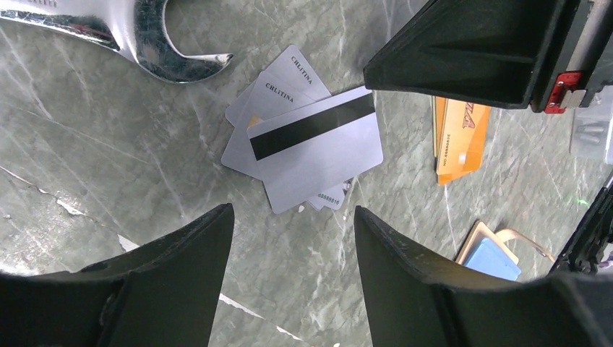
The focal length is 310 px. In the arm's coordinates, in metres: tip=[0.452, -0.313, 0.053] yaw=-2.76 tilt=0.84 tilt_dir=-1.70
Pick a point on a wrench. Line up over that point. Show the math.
Wrench: at (122, 24)
Where the gripper would land: (265, 195)
Error right in the image: about -0.066 m
Error up in the image: about 0.080 m
Image right, in the arm's axes = (cos(yaw), sin(yaw)) = (cos(-2.76), sin(-2.76)) = (-0.928, -0.372)
Image up, in the arm's axes = (-sin(yaw), cos(yaw)) = (0.372, -0.928)
Move = error right * image right + error up * image up = -0.066 * (-0.928, -0.372) + 0.080 * (0.372, -0.928) = (0.091, -0.050) m
New position = tip + move = (0.452, -0.313) + (0.091, -0.050) = (0.543, -0.363) m
Length of the move = sqrt(0.091^2 + (-0.050)^2) = 0.104 m
Lined up before moving (within 0.02 m)? 0.104 >= 0.02, so no
